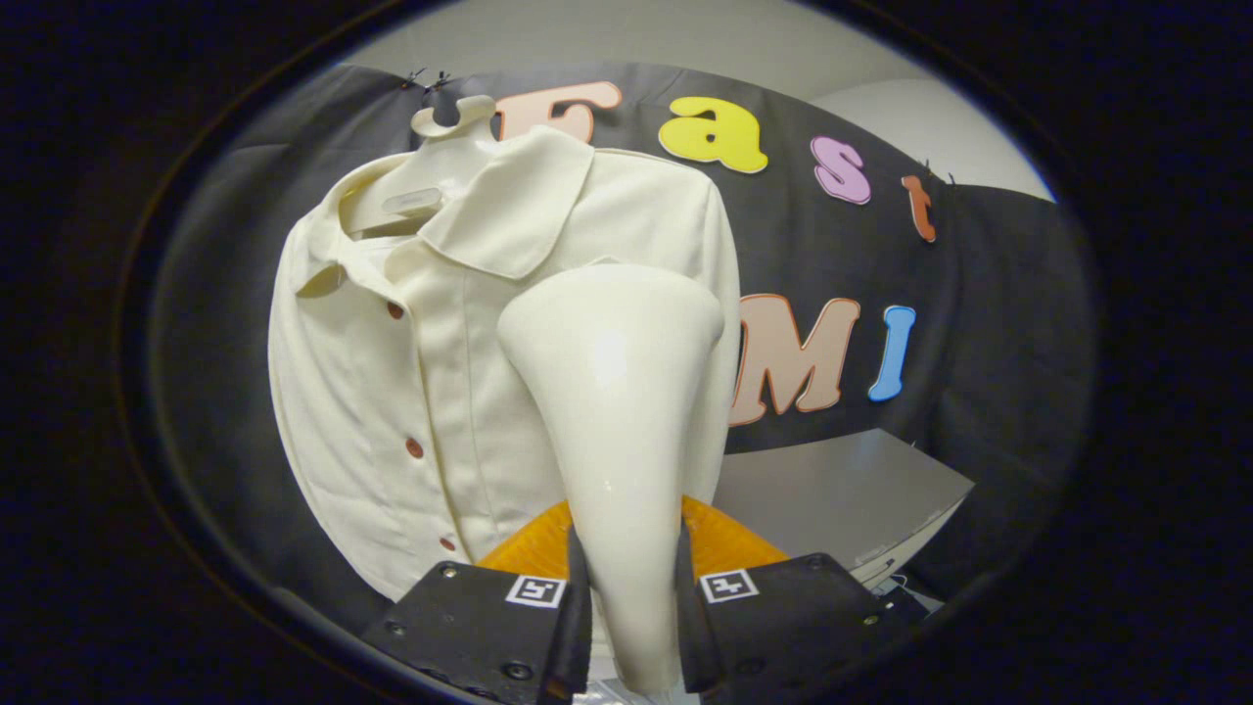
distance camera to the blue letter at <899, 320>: 25 in
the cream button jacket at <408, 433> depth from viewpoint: 6 in
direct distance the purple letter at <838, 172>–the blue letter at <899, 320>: 18 in
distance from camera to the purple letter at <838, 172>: 20 in
